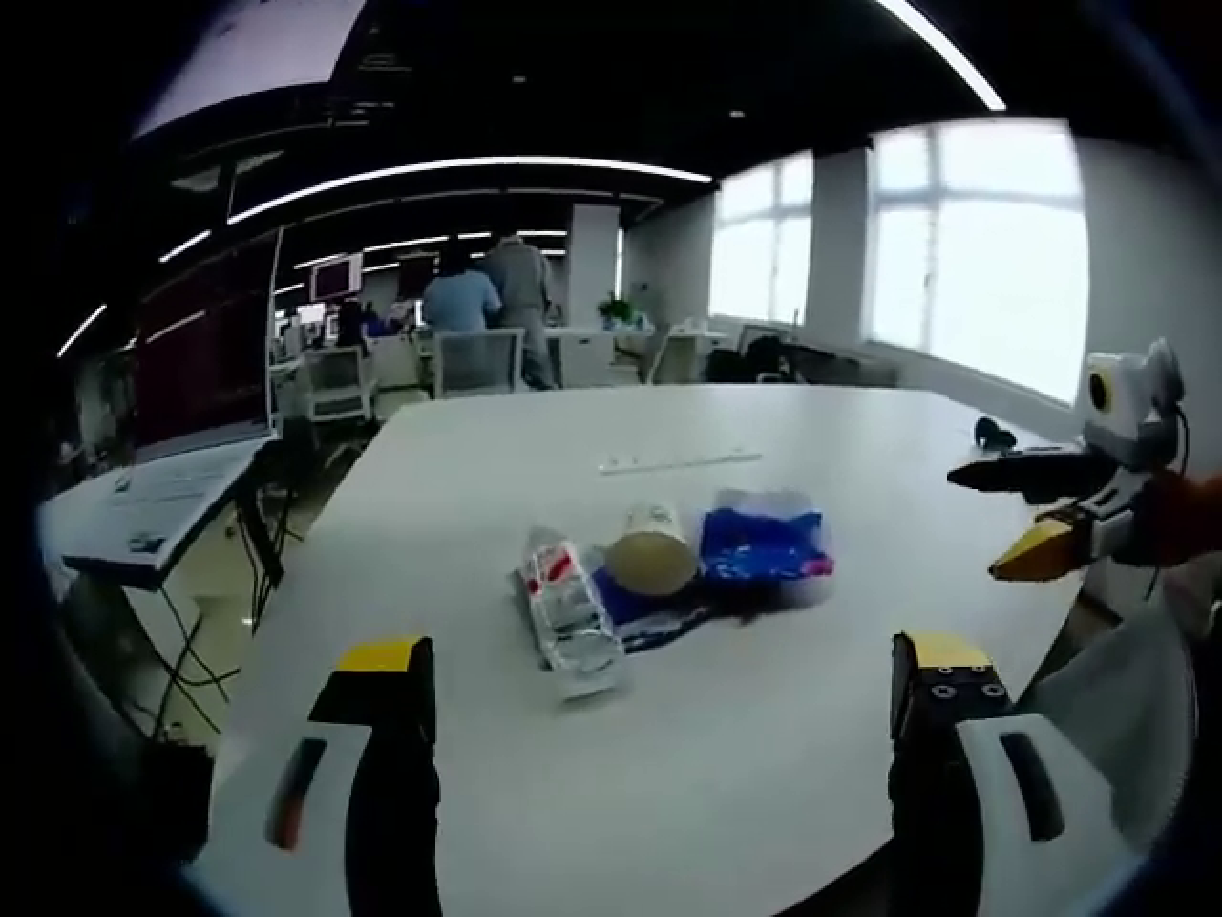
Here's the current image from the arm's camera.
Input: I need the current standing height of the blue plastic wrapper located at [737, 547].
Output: It's 2.5 inches tall.
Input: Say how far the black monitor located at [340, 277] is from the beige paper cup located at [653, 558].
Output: 137.6 inches or so.
